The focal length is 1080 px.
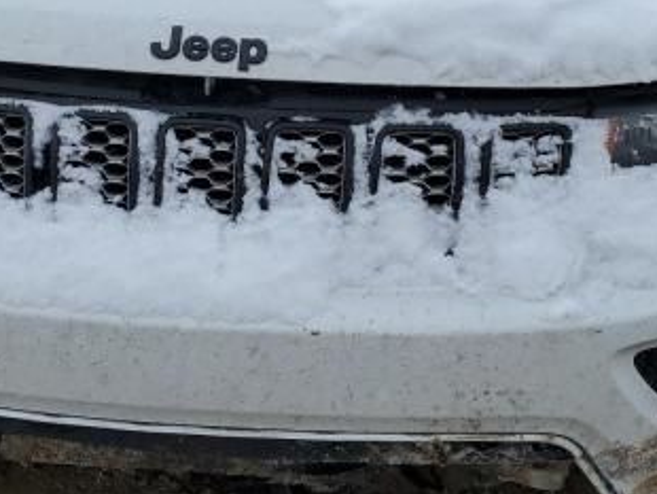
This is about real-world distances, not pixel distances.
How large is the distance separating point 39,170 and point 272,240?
0.39m

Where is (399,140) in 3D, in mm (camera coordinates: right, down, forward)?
(108, -162, 1657)

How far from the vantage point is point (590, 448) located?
172cm

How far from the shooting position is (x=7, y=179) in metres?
1.69

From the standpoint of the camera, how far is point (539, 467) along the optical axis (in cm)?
178

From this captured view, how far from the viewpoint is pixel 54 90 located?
1.64 meters

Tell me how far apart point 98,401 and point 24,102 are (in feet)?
1.55

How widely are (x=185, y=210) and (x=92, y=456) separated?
44cm

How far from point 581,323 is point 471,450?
0.27 meters

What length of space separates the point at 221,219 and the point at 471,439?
505 millimetres

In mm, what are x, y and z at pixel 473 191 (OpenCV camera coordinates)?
(222, -86, 1680)

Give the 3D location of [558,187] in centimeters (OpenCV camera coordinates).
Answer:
(35, -9, 169)

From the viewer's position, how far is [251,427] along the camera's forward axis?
1.65 meters

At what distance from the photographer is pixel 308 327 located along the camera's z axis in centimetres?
158

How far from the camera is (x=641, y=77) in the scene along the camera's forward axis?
165 cm

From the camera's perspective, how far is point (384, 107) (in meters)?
1.64

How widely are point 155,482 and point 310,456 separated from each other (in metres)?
0.86

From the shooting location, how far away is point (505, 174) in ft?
5.52
